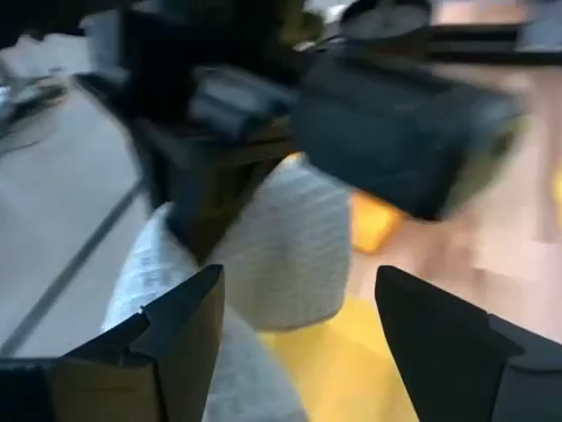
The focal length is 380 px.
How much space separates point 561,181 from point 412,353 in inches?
15.29

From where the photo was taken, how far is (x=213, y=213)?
0.454 feet

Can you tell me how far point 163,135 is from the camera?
11.8cm

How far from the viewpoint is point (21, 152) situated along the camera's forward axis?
237.3 cm

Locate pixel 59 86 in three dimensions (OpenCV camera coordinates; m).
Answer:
(-1.678, -0.942, 2.789)

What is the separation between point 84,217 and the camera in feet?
6.052

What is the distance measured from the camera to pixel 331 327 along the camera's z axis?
1.102 feet

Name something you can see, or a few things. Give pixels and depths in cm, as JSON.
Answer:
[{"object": "grey towel", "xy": [281, 251], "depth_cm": 17.5}]

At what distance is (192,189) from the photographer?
12.8cm

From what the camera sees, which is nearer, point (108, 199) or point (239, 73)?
point (239, 73)

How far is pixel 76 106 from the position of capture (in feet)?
8.622

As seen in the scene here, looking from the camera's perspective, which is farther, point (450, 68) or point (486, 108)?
point (450, 68)

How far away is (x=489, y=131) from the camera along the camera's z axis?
0.208 feet

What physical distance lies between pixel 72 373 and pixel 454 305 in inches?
2.81

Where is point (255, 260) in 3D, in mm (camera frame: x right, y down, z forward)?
(-12, 23, 173)

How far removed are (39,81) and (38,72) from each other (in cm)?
15.0

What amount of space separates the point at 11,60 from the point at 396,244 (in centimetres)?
373.4

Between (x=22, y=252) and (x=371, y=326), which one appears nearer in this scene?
(x=371, y=326)
